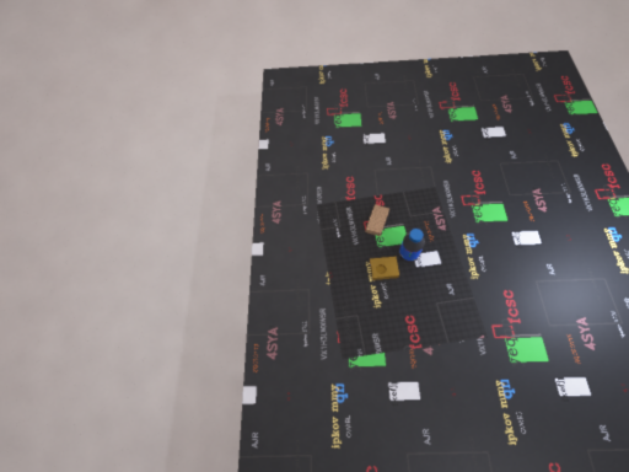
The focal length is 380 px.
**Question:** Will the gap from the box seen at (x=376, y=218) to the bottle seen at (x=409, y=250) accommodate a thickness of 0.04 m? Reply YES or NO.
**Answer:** YES

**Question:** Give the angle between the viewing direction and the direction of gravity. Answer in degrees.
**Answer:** 28 degrees

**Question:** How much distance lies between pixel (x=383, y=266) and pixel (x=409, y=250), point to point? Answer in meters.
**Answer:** 0.08 m

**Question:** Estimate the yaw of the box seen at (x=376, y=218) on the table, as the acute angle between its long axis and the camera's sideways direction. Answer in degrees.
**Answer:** 69 degrees

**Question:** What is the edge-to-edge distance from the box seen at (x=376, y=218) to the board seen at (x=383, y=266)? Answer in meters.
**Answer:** 0.07 m

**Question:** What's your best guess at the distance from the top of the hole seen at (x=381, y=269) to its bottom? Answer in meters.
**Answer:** 0.01 m

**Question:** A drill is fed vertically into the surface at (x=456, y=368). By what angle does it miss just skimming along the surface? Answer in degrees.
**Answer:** 90 degrees

